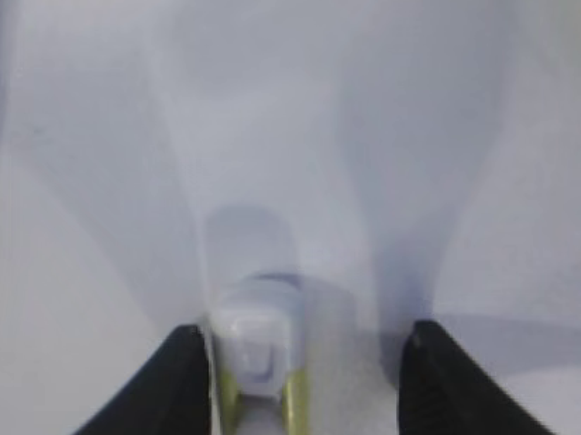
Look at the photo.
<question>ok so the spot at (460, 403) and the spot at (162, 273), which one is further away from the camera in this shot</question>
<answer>The spot at (162, 273) is the more distant one.</answer>
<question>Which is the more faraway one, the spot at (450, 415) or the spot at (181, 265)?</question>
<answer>the spot at (181, 265)</answer>
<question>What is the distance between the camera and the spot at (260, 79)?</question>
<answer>About 10.6 cm.</answer>
